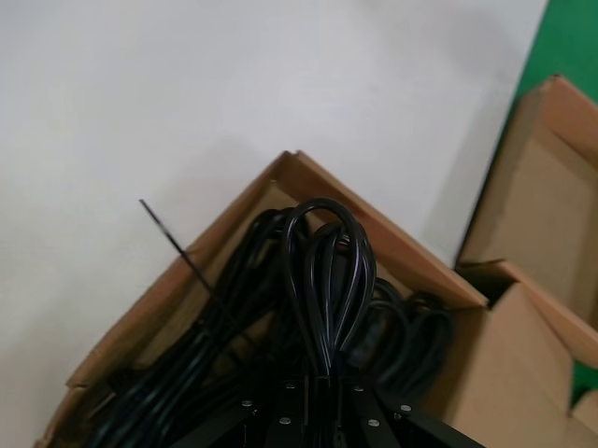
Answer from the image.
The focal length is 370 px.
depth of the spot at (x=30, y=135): 9.4 in
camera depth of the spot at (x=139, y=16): 11.2 in
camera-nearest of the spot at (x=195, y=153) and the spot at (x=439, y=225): the spot at (x=195, y=153)
